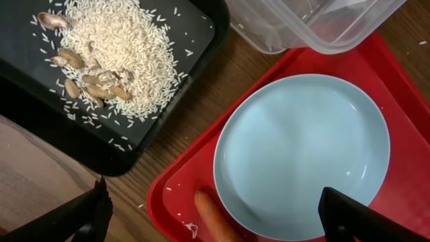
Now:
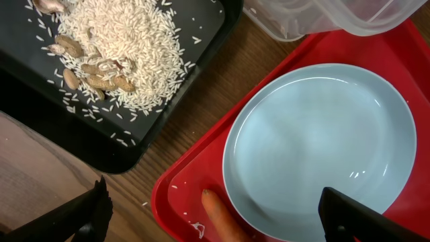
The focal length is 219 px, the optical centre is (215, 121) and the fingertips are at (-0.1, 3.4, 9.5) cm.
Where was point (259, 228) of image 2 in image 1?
[249, 228]
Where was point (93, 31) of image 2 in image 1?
[93, 45]
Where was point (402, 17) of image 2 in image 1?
[358, 39]
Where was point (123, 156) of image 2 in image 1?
[121, 160]
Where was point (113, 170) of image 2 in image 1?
[111, 173]
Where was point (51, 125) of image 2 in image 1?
[53, 131]
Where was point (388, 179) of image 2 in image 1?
[367, 180]
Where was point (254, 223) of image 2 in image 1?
[244, 223]
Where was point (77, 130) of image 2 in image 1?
[77, 136]
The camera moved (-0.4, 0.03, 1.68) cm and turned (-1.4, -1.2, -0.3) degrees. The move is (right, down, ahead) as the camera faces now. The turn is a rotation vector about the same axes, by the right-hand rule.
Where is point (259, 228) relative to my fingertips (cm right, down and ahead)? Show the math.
Same point in image 1: (249, 228)
Lens distortion: small
Corrected for the turn = (249, 228) rotated by (1.4, 1.2, 0.3) degrees = (253, 222)
Parallax in x = 253 − 259 = -6 px, too small to triangulate
Depth ≈ 22.8 cm
Right of the camera ≈ 4.6 cm
Down from the camera ≈ 11.3 cm
From the fingertips = (right, down, depth) − fingertips = (4.6, 11.3, 22.8) − (-0.1, 3.4, 9.5) = (4.7, 7.9, 13.3) cm
Would closing now pinch that exact spot? no
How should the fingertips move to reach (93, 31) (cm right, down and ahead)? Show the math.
Same point in image 1: (93, 45)
Lens distortion: small
Corrected for the turn = (93, 45) rotated by (1.4, 1.2, 0.3) degrees = (98, 39)
Parallax in y = 39 − 31 = 8 px, too small to triangulate
Depth ≈ 18.5 cm
Right of the camera ≈ -10.5 cm
Down from the camera ≈ -7.7 cm
From the fingertips = (right, down, depth) − fingertips = (-10.5, -7.7, 18.5) − (-0.1, 3.4, 9.5) = (-10.4, -11.1, 9.0) cm
Would closing now pinch that exact spot? no
